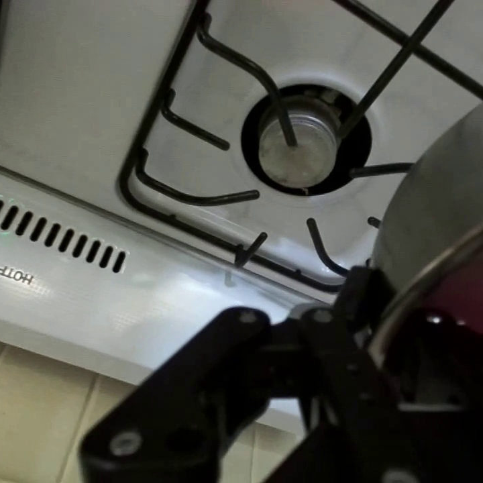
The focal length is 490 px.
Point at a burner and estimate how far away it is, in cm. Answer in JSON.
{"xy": [302, 170], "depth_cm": 37.6}
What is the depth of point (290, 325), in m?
0.12
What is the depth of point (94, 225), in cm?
40.8
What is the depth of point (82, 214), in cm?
40.7
